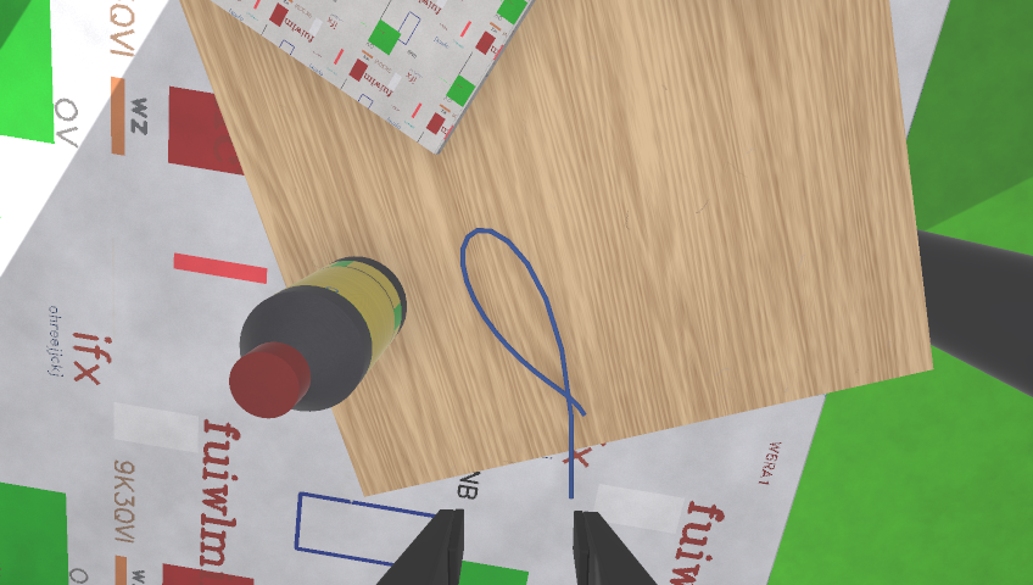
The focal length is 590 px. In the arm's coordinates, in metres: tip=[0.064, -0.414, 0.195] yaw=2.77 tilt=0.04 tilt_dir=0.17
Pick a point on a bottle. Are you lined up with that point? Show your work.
Bottle: pixel (317, 338)
Where the gripper would land: (534, 298)
Error right in the image ~ -0.096 m
Error up in the image ~ 0.007 m (measured parallel to the ground, though from here the point appears below the landing spot)
Image right, in the arm's axes = (cos(yaw), sin(yaw)) = (cos(2.77), sin(2.77)) = (-0.932, 0.363)
Image up, in the arm's axes = (-sin(yaw), cos(yaw)) = (-0.363, -0.932)
Move = error right * image right + error up * image up = -0.096 * (-0.932, 0.363) + 0.007 * (-0.363, -0.932) = (0.087, -0.041) m
New position = tip + move = (0.064, -0.414) + (0.087, -0.041) = (0.151, -0.455) m
Distance to move = sqrt(0.087**2 + (-0.041)**2) = 0.096 m
Lined up (within 0.02 m)? 0.096 >= 0.02, so no
